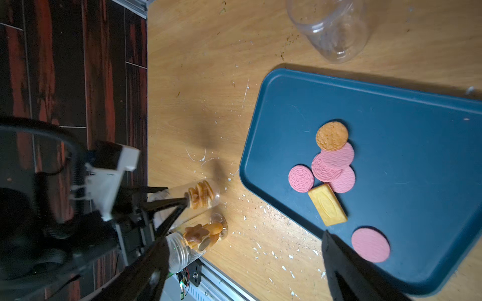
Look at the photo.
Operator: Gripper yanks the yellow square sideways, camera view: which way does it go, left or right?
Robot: left
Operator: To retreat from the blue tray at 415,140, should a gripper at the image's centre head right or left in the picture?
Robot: left
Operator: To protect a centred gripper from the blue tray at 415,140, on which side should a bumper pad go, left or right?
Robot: right
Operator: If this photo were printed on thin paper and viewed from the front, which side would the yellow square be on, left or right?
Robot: right
